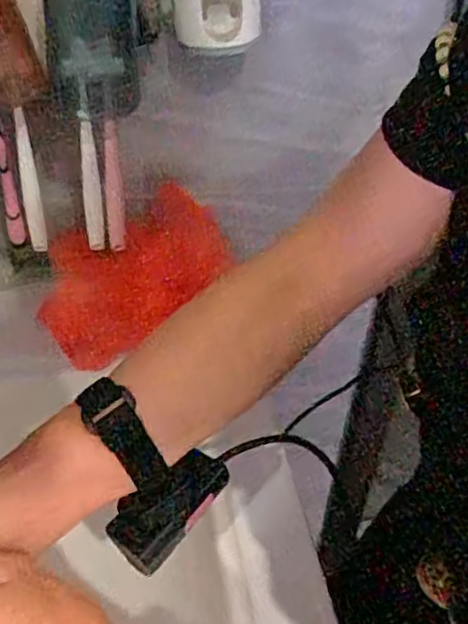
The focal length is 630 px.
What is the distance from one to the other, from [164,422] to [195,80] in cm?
35.2

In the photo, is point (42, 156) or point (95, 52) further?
point (42, 156)

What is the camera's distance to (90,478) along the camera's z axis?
321 millimetres

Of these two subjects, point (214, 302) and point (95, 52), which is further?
point (95, 52)

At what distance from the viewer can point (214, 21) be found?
51.2 centimetres

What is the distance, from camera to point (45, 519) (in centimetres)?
31.4

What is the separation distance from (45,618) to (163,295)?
0.45m

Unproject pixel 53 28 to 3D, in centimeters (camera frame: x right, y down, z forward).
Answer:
(-13.3, -21.0, 45.7)

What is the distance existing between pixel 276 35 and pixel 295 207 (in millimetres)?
181

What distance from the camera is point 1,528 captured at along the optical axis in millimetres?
308

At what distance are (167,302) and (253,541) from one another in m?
0.31

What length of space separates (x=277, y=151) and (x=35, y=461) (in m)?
0.43

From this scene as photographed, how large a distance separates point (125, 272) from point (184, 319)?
1.114 ft

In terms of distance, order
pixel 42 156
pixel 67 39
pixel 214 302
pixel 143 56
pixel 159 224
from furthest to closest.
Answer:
1. pixel 159 224
2. pixel 42 156
3. pixel 143 56
4. pixel 67 39
5. pixel 214 302

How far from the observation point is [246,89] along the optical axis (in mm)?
596

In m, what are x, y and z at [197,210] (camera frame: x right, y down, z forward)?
(-0.039, -0.106, 0.657)

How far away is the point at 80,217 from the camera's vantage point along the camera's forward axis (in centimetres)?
62.8

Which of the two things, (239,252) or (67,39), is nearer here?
(67,39)

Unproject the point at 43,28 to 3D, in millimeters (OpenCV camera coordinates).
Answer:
(-140, -208, 454)

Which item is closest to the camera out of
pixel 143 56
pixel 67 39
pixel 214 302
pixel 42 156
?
pixel 214 302

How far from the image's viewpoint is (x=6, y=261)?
64.1 cm

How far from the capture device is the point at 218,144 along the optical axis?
2.035 feet

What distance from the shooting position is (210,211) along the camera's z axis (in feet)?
2.17
